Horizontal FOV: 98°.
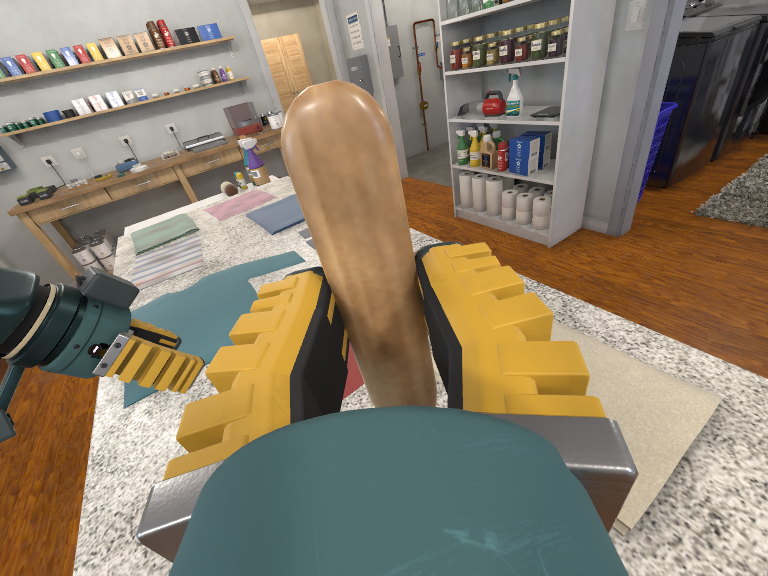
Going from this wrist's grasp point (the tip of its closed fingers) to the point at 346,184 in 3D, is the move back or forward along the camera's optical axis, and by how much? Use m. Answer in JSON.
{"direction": "back", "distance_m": 0.028}

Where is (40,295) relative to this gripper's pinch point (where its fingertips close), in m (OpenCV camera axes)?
(-0.264, -0.002, 0.140)

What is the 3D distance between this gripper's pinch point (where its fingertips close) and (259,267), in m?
0.894

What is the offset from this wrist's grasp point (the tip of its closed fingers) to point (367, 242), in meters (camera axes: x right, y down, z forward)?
(-0.004, -0.021, -0.018)

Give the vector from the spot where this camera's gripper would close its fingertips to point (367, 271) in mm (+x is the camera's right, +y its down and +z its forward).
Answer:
(-4, -13, -12)

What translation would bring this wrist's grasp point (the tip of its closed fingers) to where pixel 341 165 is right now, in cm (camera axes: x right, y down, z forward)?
(-1.0, -4.0, -3.1)

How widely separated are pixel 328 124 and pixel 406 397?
0.356 feet

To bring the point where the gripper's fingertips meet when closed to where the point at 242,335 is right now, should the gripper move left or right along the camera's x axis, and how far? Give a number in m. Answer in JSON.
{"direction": "left", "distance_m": 0.039}

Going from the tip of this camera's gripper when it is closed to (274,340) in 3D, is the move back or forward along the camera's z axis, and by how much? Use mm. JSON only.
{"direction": "back", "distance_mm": 29}

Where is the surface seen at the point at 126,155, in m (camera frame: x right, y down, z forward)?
(-2.405, -1.237, 3.120)

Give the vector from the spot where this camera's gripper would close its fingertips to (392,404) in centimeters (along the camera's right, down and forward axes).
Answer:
(0.5, 4.3, 2.7)

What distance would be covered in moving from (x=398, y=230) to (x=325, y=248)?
2.3 centimetres

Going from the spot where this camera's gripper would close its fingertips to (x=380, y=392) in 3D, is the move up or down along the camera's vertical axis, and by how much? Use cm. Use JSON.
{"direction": "down", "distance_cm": 3.6}

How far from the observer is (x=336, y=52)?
376.5 centimetres

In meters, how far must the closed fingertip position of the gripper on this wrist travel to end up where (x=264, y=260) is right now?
0.922

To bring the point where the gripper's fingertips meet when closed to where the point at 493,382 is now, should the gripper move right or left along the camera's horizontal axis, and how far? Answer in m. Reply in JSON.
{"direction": "right", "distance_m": 0.023}

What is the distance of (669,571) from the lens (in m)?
0.298

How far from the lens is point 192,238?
1236 mm

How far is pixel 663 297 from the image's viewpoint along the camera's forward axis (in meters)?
1.728
